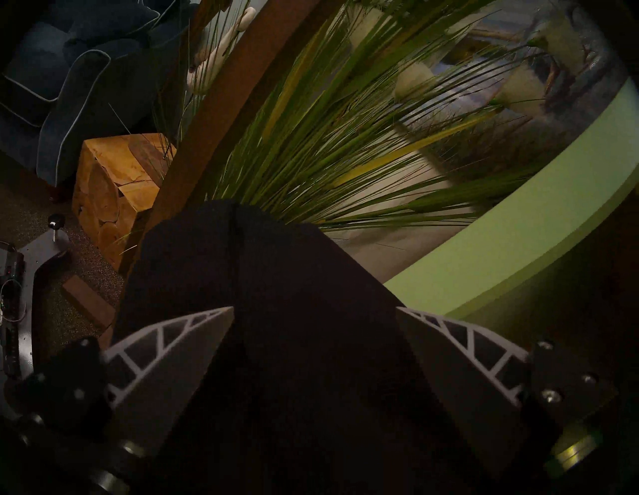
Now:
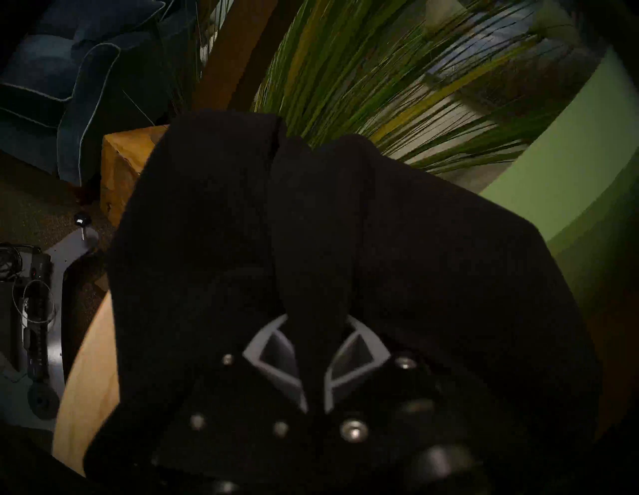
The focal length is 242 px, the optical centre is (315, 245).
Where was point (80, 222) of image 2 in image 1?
[53, 224]
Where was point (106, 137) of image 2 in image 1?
[86, 142]
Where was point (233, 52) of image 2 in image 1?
[220, 110]
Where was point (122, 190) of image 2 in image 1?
[96, 196]
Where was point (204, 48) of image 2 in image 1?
[192, 74]
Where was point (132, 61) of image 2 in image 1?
[120, 69]
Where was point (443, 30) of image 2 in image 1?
[411, 95]
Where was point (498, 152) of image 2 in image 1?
[441, 210]
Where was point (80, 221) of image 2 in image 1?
[53, 223]
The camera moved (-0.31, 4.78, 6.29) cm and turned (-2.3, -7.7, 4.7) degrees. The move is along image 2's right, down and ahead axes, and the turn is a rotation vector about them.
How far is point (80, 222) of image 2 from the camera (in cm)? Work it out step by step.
Match in image 1: (53, 224)
Lens distortion: too large to triangulate
Depth by eye ≈ 64.6 cm
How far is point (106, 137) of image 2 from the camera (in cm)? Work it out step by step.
Match in image 1: (86, 142)
Lens distortion: too large to triangulate
Depth by eye ≈ 68.2 cm
